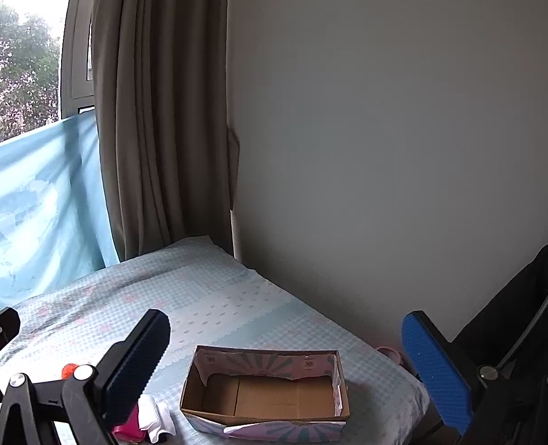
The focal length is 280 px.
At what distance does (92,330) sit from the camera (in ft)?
2.08

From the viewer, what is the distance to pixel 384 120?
54.6cm

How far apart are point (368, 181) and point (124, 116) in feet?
2.65

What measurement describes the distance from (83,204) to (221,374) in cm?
91.2

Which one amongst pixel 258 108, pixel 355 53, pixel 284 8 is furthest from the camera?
pixel 258 108

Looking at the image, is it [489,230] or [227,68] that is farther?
[227,68]

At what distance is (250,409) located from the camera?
456 mm

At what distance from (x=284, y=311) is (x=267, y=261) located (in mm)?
404

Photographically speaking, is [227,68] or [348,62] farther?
[227,68]

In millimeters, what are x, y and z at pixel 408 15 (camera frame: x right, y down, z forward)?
(266, -420, 389)

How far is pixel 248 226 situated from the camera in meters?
1.18

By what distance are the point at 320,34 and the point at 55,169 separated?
1.08m

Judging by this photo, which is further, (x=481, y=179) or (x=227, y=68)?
(x=227, y=68)

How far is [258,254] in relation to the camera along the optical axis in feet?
3.83

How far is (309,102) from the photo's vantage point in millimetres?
706

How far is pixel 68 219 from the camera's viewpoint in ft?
3.05

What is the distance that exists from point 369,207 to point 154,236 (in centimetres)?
81.1

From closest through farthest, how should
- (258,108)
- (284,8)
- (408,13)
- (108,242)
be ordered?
(408,13)
(284,8)
(258,108)
(108,242)

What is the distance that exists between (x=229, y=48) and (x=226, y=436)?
1.20m

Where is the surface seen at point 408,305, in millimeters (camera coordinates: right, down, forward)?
(345, 210, 625)

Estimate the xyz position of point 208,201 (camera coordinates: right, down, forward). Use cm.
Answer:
(-28.3, -9.1, 116.5)

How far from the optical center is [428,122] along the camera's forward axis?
1.510 feet

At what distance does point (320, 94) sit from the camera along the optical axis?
667 mm
